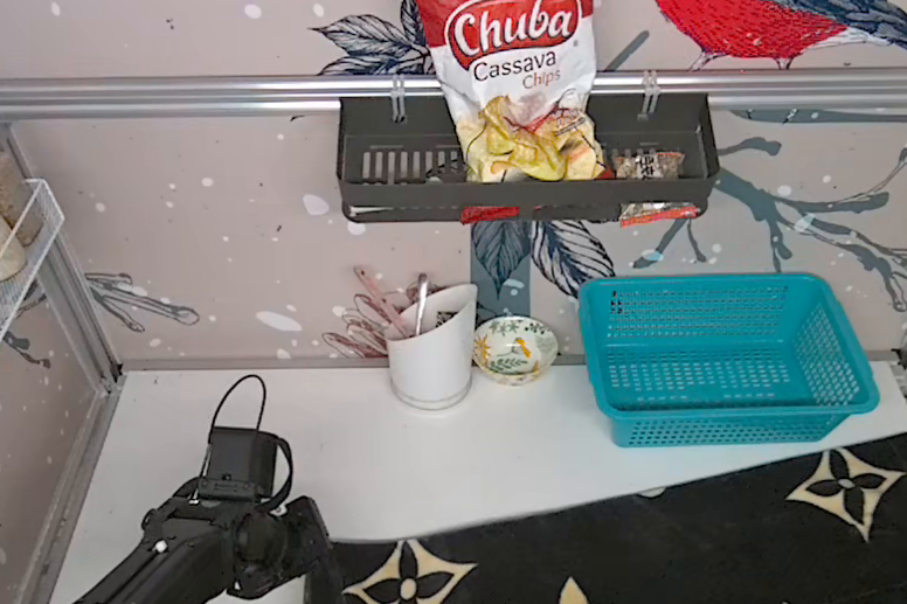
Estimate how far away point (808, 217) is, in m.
1.138
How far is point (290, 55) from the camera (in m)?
0.951
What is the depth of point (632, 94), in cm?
94.0
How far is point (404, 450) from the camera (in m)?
1.160
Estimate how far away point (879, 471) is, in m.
1.085
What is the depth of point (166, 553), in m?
0.610
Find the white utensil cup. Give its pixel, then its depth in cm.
(431, 348), 109.4 cm
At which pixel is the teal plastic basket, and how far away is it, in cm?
(708, 358), 124.3 cm
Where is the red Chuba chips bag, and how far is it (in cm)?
(509, 33), 81.1 cm
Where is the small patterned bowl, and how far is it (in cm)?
(510, 349), 123.5 cm
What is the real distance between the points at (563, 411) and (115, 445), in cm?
62.1
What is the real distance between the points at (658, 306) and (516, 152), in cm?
42.4
